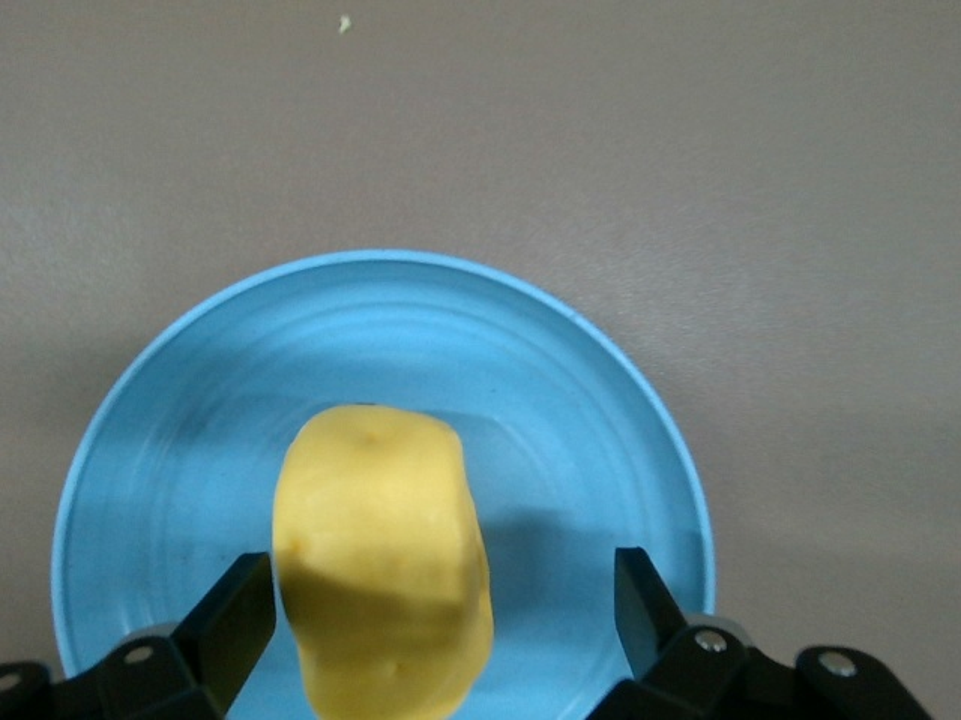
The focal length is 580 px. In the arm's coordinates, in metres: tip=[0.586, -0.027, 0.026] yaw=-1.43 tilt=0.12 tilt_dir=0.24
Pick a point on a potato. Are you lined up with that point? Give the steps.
Potato: at (382, 563)
Where the gripper would land: (446, 573)
Offset right in the picture ≈ -0.014 m
Offset up in the picture ≈ 0.011 m
Picture right, in the arm's axes = (cos(yaw), sin(yaw)) = (cos(-1.43), sin(-1.43)) = (0.140, -0.990)
Picture up, in the arm's axes = (-sin(yaw), cos(yaw)) = (0.990, 0.140)
Move = offset right × picture right + offset up × picture up = -0.014 × (0.140, -0.990) + 0.011 × (0.990, 0.140) = (0.009, 0.015) m
New position = tip + move = (0.586, -0.027) + (0.009, 0.015) = (0.595, -0.012) m
Distance to move = √(0.009² + 0.015²) = 0.017 m
Lined up (within 0.02 m)? 0.017 < 0.02, so yes
